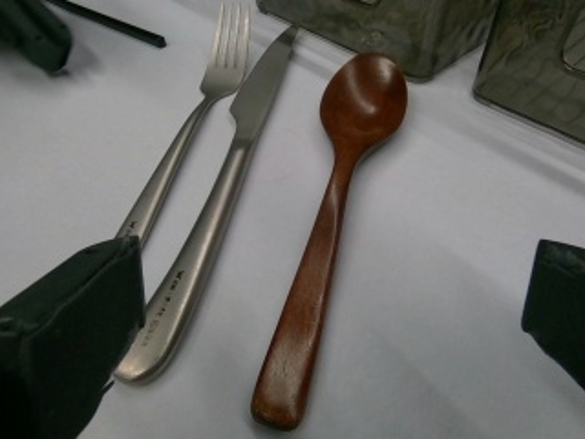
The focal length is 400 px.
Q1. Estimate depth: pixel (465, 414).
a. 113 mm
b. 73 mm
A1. a. 113 mm

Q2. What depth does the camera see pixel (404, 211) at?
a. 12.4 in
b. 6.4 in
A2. b. 6.4 in

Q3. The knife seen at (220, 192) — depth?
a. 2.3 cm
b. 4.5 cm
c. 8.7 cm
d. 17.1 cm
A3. d. 17.1 cm

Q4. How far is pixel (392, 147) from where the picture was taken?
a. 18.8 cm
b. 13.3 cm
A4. a. 18.8 cm

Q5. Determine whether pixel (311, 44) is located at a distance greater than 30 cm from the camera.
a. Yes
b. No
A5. b. No

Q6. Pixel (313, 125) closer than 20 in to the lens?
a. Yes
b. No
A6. a. Yes

